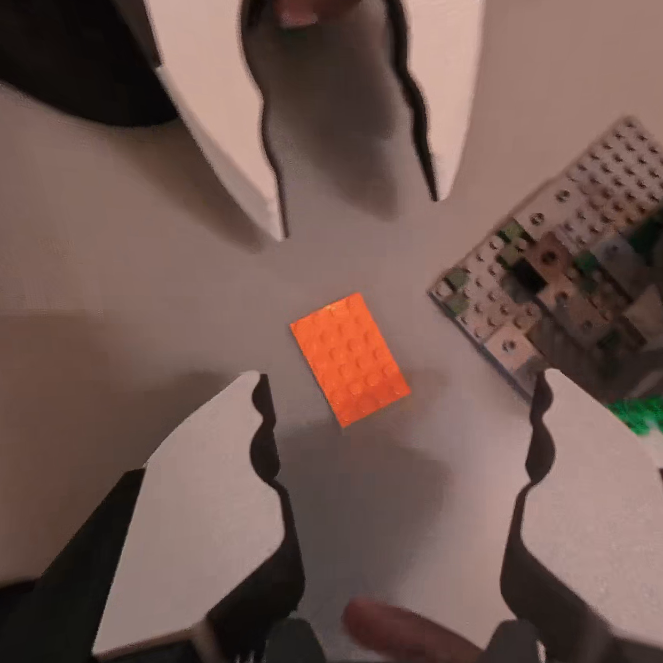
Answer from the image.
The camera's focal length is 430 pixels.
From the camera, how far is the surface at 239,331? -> The camera is 19.0 cm from the surface at 239,331.
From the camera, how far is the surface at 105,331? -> The camera is 19.4 cm from the surface at 105,331.
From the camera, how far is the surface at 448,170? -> The camera is 15.4 cm from the surface at 448,170.
